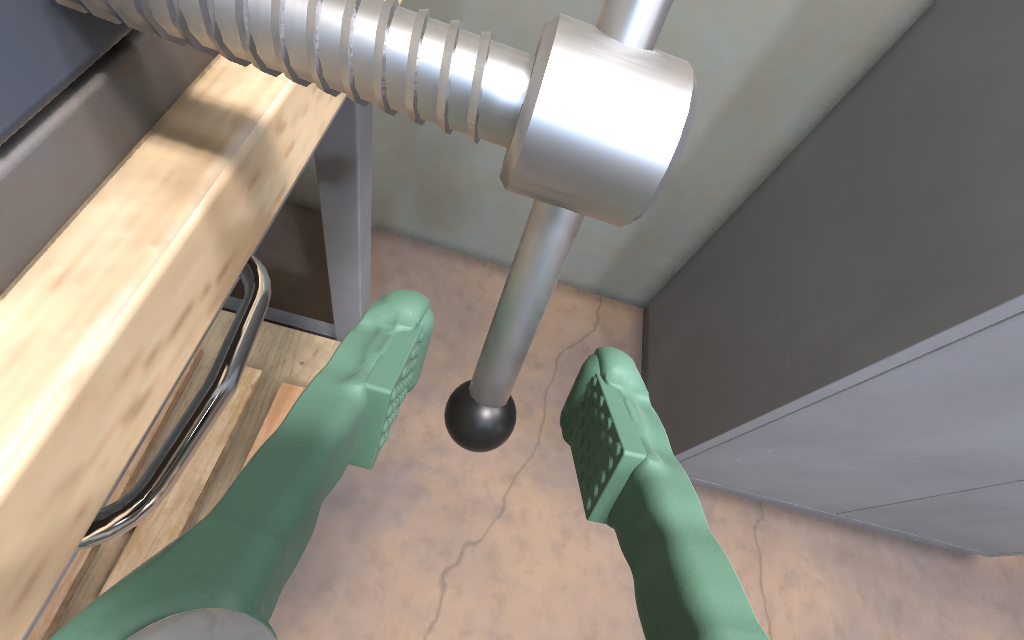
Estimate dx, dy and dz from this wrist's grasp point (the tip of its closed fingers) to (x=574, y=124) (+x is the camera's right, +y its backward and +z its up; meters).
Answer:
(0.014, 0.051, 0.047)

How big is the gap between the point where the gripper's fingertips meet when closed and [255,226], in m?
0.087

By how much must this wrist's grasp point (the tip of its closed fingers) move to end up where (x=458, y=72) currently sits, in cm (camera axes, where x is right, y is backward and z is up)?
(-0.6, 4.7, 5.8)

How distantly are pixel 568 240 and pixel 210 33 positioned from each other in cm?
7.7

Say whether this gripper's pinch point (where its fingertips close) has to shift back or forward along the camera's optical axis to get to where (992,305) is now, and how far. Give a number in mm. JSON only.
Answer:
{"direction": "forward", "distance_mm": 332}

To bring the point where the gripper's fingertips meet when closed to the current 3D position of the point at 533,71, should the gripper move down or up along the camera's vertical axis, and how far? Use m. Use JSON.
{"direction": "up", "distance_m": 0.056}

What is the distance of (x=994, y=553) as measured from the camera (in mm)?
1128

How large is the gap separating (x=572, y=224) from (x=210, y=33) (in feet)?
0.249

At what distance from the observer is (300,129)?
0.528 feet

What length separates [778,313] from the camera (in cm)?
76.7

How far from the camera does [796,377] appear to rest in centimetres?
69.1

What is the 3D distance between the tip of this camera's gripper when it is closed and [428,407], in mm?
933

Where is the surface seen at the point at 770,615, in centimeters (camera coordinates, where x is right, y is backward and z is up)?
(53.6, -100.4, -61.3)

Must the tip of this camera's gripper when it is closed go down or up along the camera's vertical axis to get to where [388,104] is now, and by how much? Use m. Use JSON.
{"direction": "up", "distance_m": 0.055}

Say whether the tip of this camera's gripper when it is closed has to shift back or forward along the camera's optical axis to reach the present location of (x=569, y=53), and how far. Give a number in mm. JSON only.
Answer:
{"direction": "back", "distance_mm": 52}

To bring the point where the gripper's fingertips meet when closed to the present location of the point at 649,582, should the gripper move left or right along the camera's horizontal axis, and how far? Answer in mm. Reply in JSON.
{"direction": "right", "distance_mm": 28}

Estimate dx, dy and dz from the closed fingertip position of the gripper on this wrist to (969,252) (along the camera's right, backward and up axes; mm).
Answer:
(478, -368, 83)

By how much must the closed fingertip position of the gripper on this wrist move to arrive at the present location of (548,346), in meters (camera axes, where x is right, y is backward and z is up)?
(0.093, -1.050, -0.052)

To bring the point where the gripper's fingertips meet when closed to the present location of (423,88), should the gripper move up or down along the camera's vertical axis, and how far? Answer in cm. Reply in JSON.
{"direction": "up", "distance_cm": 5.6}

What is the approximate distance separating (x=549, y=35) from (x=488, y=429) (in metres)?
0.095
